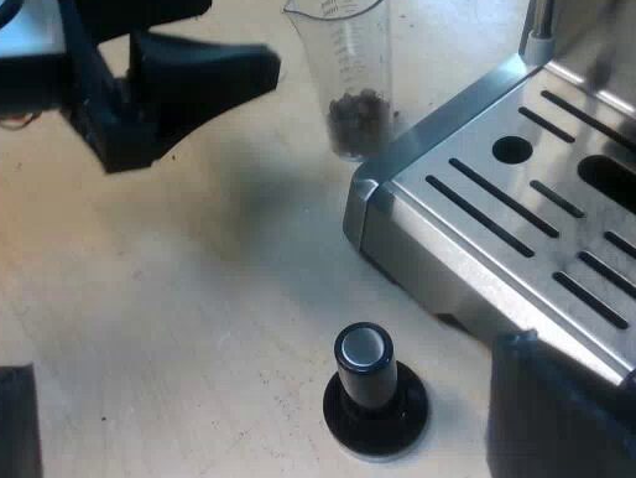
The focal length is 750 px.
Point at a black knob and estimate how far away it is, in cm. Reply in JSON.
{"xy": [376, 406], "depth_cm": 34.3}
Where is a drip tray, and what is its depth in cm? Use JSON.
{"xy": [505, 227], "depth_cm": 35.3}
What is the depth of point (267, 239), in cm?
44.9
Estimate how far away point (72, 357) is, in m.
0.431
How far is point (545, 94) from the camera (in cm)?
39.4
